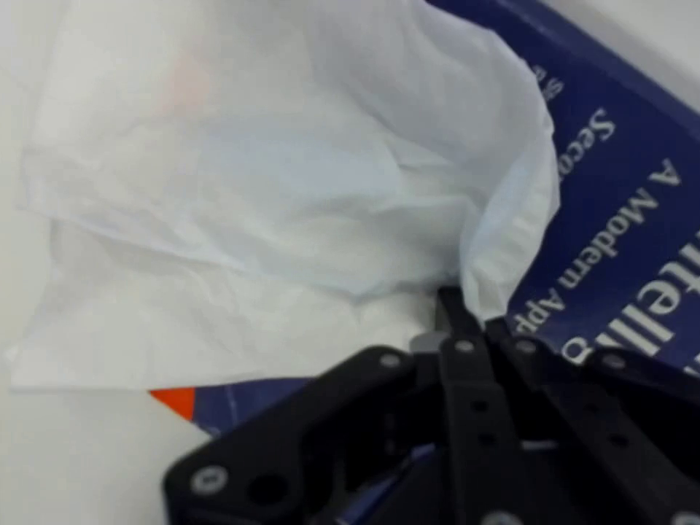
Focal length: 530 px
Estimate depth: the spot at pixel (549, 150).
~14.4 cm.
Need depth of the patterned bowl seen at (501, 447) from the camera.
The camera can't see the patterned bowl from here.
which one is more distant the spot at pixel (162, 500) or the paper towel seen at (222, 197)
The paper towel seen at (222, 197).
